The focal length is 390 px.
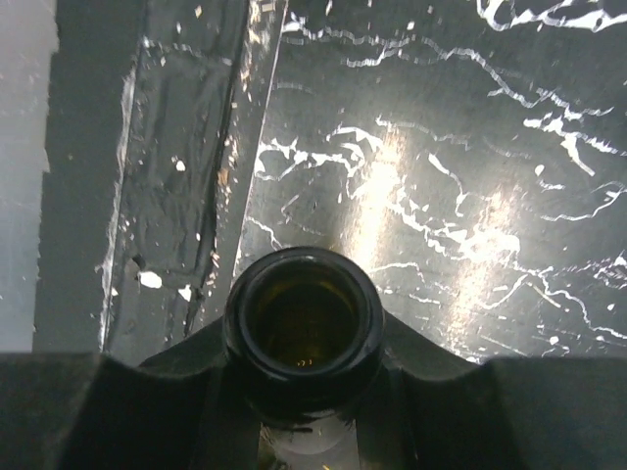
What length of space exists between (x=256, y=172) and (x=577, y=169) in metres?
0.227

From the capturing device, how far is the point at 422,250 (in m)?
0.284

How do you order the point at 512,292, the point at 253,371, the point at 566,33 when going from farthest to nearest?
1. the point at 512,292
2. the point at 566,33
3. the point at 253,371

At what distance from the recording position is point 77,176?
27.4 cm

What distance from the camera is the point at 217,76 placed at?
0.850 feet

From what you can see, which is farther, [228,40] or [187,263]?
[187,263]

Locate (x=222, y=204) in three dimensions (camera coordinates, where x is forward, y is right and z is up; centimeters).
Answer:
(28.1, -6.7, 2.5)

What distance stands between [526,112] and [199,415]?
0.930ft

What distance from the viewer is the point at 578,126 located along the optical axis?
26.2 cm

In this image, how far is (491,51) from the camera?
9.87 inches

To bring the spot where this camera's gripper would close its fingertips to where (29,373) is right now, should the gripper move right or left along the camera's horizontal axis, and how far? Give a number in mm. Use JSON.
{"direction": "left", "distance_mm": 23}

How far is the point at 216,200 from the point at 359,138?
0.112m

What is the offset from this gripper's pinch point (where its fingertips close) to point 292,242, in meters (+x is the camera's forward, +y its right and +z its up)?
(0.135, -0.015, 0.017)

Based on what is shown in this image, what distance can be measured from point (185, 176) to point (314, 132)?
9.8cm

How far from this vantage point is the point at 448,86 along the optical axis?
10.09 inches

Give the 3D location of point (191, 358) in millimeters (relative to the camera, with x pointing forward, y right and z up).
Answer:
(76, -24, -24)

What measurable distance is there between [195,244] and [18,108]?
0.152m

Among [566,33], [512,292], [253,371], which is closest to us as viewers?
[253,371]

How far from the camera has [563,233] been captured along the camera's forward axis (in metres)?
0.280

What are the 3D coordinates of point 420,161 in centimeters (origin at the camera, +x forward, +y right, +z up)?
(26.9, 7.5, 5.5)

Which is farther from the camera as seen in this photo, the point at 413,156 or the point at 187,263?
the point at 187,263

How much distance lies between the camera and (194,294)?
299 millimetres

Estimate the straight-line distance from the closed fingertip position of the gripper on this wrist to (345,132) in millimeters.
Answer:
150

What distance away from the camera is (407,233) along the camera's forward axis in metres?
0.281

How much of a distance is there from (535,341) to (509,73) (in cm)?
20.2

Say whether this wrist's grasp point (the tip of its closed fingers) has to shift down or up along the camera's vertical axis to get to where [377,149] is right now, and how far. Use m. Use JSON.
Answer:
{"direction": "up", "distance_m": 0.082}
